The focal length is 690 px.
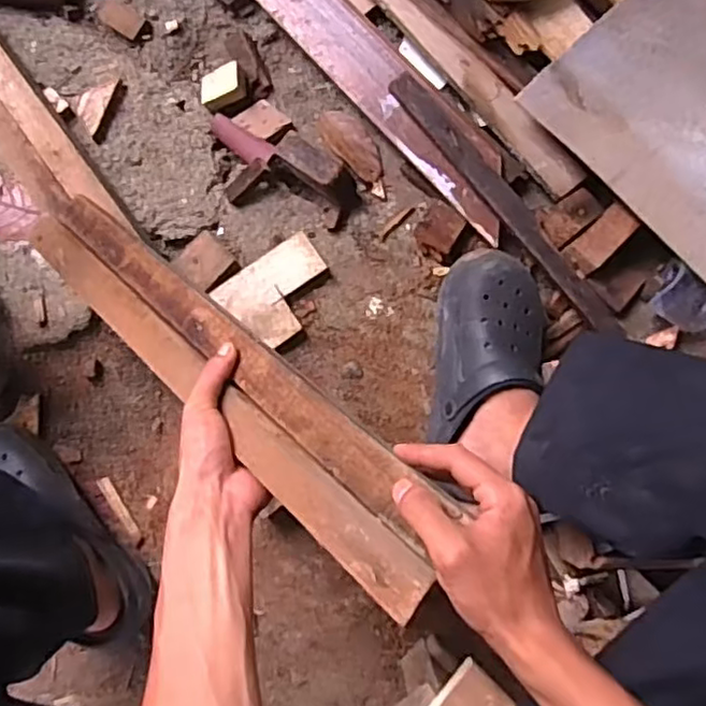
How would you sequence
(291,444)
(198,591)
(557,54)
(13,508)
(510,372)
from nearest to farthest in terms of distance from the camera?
(198,591) → (291,444) → (13,508) → (510,372) → (557,54)

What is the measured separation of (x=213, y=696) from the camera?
42.0 centimetres

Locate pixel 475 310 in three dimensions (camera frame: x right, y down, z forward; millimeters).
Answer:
(130, -51, 747)

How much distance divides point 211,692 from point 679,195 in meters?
0.69

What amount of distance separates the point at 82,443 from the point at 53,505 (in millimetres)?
137

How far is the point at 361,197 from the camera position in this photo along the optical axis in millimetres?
860

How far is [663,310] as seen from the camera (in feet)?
2.65

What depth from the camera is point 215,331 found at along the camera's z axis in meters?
0.58

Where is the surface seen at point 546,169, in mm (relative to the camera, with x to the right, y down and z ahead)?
(233, -226, 822)

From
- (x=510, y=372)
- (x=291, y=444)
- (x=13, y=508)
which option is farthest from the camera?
(x=510, y=372)

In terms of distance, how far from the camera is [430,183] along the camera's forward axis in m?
0.84

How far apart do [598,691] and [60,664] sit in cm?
63.2

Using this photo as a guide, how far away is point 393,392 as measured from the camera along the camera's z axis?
0.83m

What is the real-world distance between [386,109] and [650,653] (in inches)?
24.73

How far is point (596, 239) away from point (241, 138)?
0.45m

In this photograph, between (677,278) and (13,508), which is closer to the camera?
(13,508)

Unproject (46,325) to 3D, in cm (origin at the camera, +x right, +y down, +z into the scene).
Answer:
(-38.0, -3.8, 84.3)

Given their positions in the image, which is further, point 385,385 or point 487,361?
point 385,385

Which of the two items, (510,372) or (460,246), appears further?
(460,246)

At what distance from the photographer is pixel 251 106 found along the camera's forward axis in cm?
87.8

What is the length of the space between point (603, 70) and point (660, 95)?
0.07 metres

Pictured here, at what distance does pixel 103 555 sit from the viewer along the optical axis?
2.480ft

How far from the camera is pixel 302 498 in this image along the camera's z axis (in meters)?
0.50
